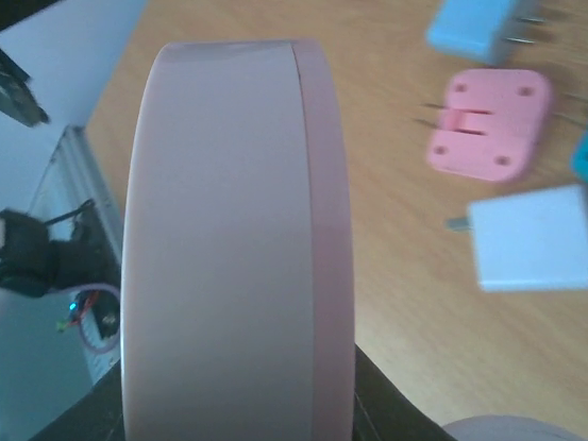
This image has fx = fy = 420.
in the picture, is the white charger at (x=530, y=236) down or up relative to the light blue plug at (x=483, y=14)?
Down.
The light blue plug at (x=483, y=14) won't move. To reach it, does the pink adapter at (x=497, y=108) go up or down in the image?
Up.
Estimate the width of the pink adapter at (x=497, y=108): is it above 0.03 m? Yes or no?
Yes.
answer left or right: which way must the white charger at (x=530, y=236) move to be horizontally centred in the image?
Left.
